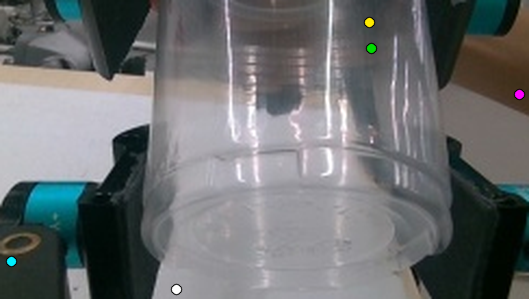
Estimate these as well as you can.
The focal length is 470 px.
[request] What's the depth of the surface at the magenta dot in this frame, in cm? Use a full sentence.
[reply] The surface at the magenta dot appears at a camera distance of 31.1 cm.
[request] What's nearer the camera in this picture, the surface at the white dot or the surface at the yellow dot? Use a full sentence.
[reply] Of the surface at the white dot and the surface at the yellow dot, the one in front from the camera's view is the surface at the yellow dot.
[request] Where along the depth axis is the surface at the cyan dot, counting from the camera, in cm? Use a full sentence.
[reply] The scene depth at the surface at the cyan dot is 6.7 cm.
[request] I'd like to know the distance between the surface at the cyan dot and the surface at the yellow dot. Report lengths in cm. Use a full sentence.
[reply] Taking depth into account, the surface at the cyan dot and the surface at the yellow dot are 7.1 cm apart.
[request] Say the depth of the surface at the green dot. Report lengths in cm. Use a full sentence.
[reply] The distance between the lens and the surface at the green dot is 8.4 cm.
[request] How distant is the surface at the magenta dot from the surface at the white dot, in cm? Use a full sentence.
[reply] distance from the surface at the white dot to the surface at the magenta dot is roughly 24.9 cm
